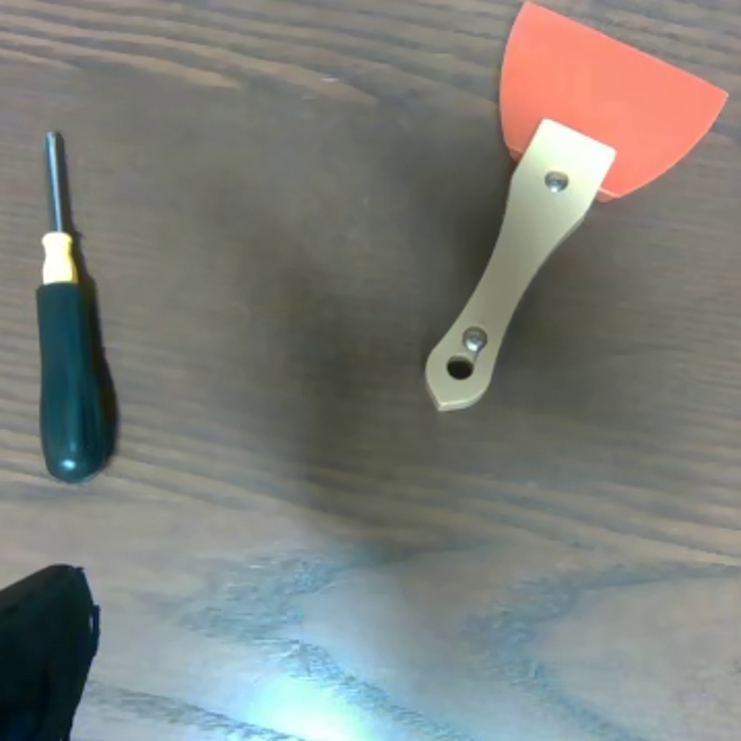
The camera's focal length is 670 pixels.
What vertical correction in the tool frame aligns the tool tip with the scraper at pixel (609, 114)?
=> 4.5 centimeters up
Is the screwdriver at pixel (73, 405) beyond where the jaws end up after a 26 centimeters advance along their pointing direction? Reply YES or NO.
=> NO
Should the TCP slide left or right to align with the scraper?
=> right
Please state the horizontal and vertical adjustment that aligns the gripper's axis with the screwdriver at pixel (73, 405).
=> 12.9 centimeters left, 4.7 centimeters down
